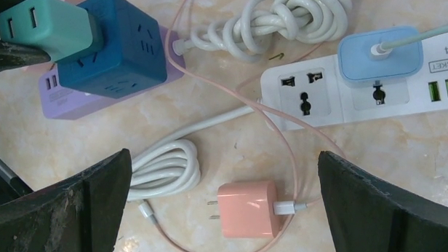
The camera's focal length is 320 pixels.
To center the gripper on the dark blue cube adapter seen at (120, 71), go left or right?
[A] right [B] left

B

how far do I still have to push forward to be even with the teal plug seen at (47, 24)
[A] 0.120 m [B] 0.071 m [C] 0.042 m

B

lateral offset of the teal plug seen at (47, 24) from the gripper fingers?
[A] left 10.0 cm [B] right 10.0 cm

A

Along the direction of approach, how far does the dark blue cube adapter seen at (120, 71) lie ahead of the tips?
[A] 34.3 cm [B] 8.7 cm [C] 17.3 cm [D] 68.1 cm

B

